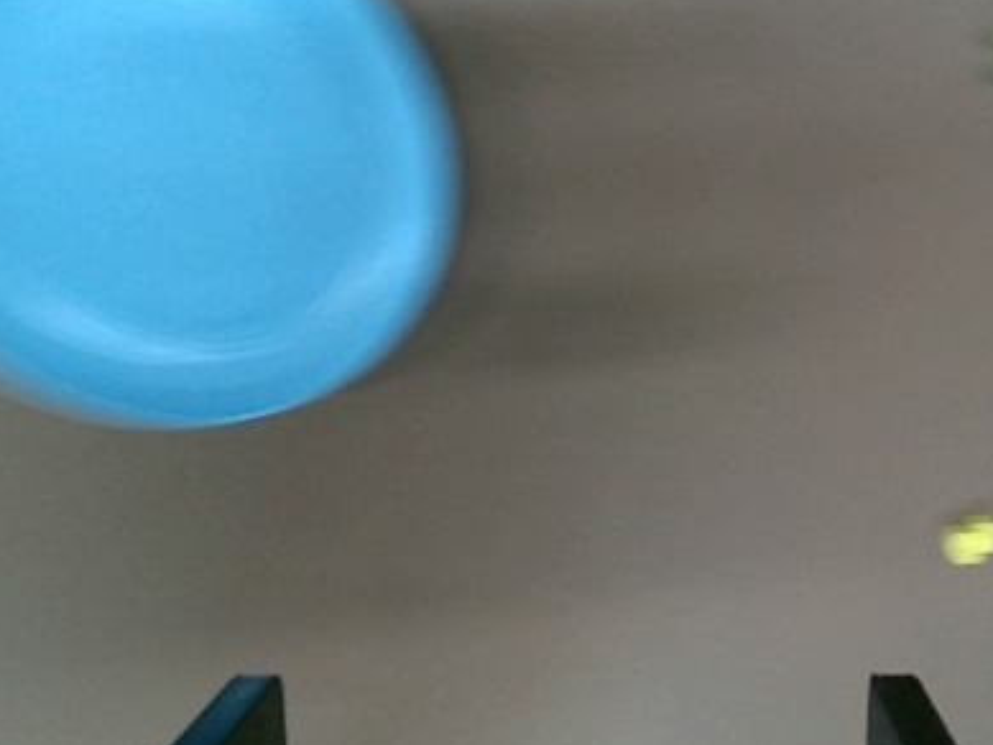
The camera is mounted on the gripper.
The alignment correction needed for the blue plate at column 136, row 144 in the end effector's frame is 17.0 centimetres to the left and 10.9 centimetres up.
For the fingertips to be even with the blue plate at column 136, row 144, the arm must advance 19.6 centimetres.
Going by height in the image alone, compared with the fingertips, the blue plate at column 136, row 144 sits higher.
